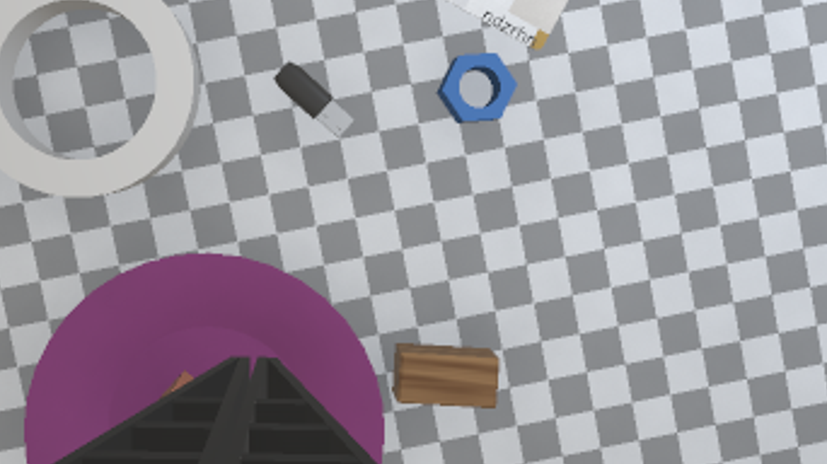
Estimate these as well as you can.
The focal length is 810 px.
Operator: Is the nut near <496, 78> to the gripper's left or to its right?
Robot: Right
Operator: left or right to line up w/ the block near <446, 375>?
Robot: Right
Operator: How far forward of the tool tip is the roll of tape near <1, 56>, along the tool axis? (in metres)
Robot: 0.275 m
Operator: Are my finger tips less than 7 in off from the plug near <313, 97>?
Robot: No
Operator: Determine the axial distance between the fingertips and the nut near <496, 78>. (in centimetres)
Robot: 28.8 cm
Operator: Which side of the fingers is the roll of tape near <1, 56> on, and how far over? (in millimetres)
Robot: Left: 144 mm
